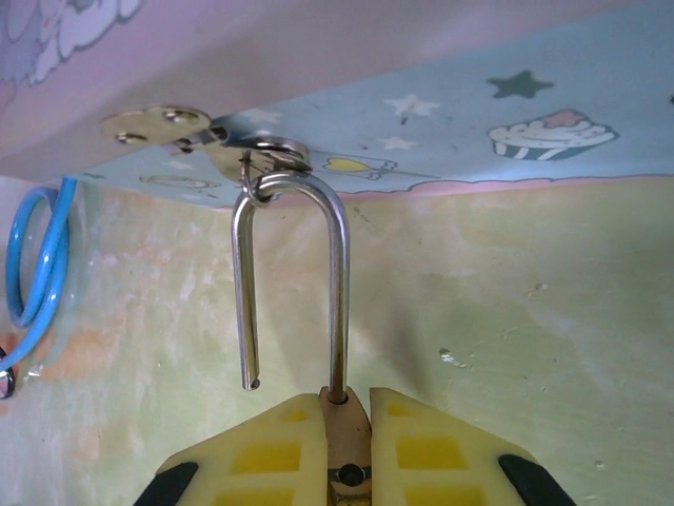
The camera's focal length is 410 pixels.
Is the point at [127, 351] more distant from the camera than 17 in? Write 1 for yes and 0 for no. 0
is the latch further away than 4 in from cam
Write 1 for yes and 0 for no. 0
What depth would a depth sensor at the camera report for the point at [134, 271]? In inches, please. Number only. 8.1
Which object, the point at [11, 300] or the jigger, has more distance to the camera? not in frame
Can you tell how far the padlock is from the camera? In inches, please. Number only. 3.3
